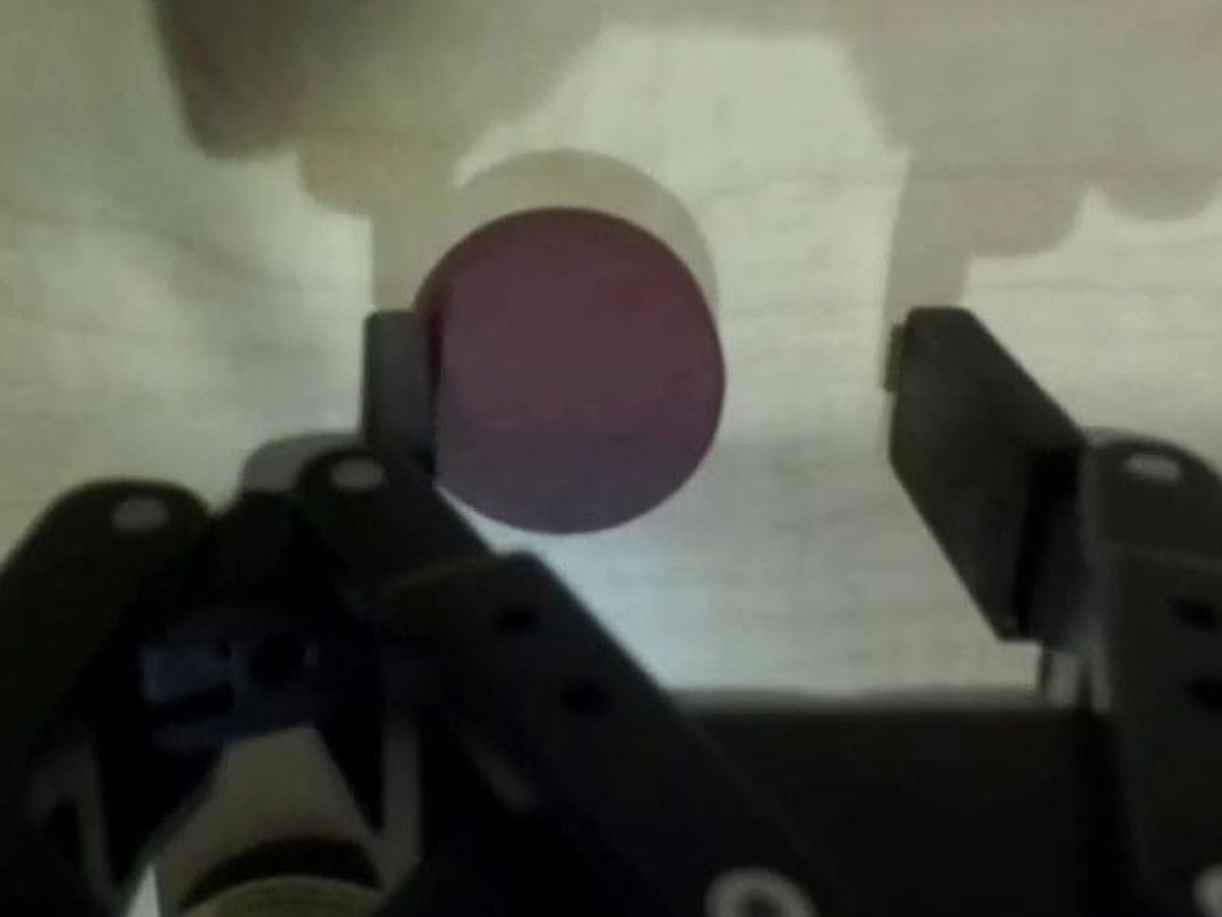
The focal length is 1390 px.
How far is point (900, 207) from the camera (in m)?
0.172
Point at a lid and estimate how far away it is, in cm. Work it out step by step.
Pixel: (580, 374)
Opposite edges: (558, 209), (591, 531)
Apparent span = √((591 - 558)² + (531 - 209)²) = 324 px
Actual span ≈ 3.9 cm
Depth = focal length × actual span / apparent span = 1390 × 3.9 / 324 = 16.7 cm
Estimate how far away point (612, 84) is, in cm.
17.0
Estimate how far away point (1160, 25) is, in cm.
16.5
